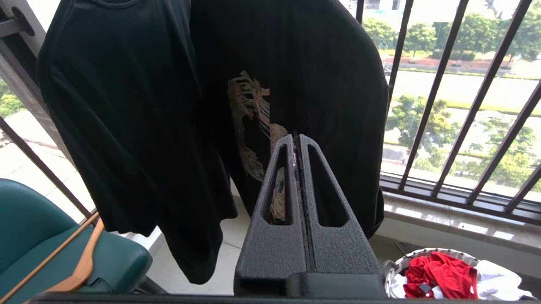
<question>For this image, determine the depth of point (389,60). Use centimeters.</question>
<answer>93.0</answer>
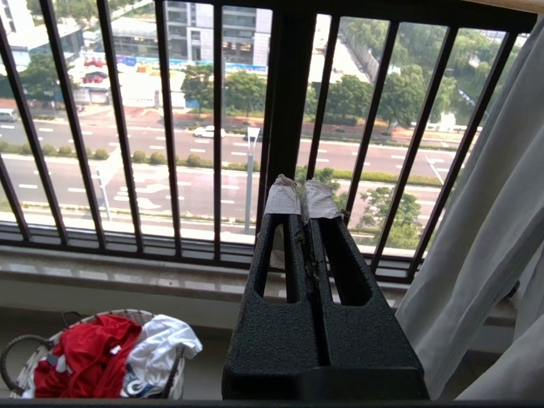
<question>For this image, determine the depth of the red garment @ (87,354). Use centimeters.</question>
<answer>76.7</answer>
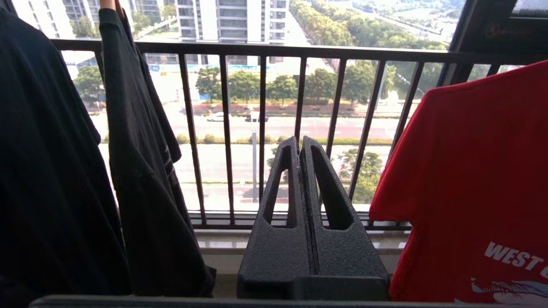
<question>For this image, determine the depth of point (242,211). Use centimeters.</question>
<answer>140.8</answer>
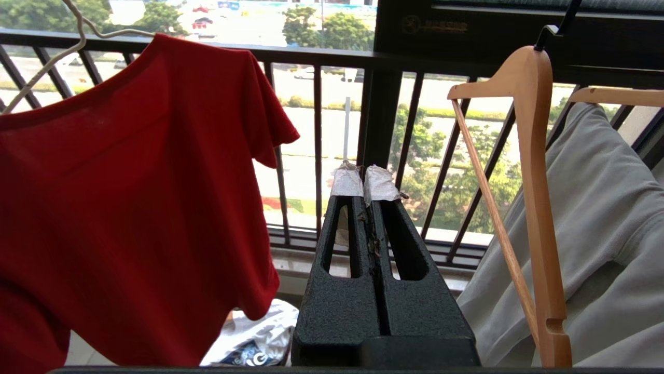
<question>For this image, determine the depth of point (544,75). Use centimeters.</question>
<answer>26.0</answer>
